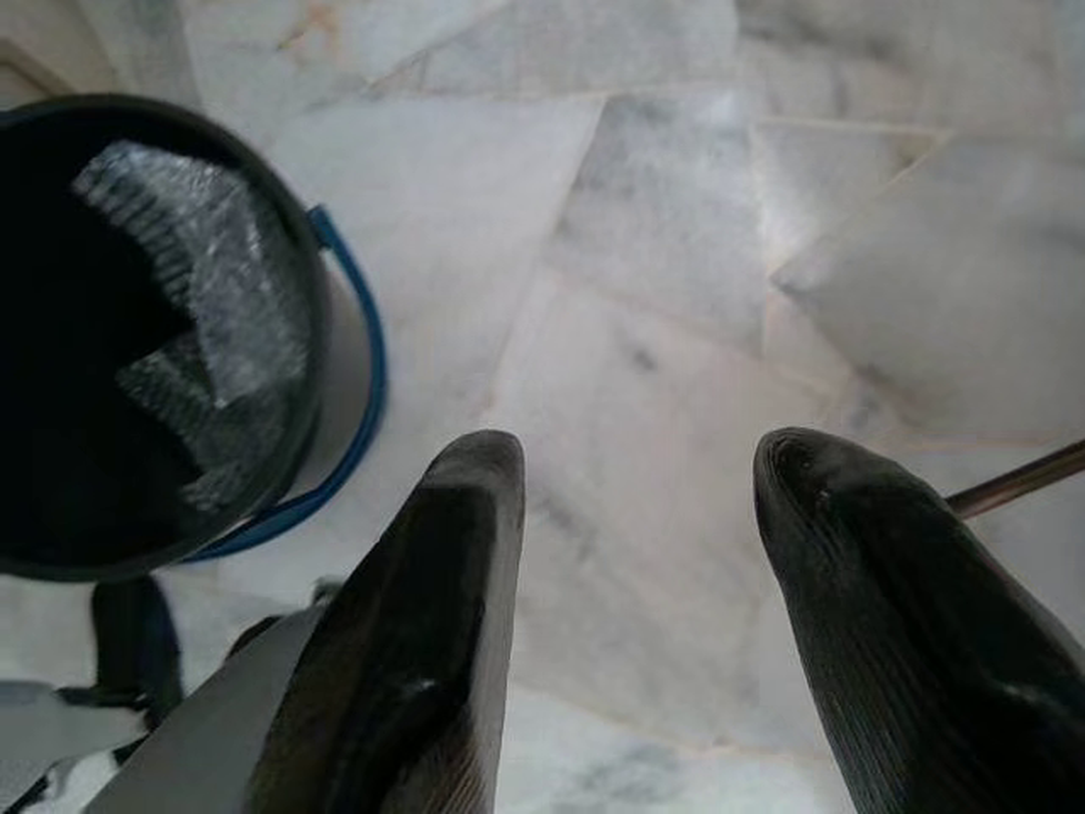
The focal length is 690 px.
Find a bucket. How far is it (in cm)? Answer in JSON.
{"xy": [163, 355], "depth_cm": 60.2}
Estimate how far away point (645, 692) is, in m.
0.657
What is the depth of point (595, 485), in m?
0.672
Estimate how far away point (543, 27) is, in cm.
69.8
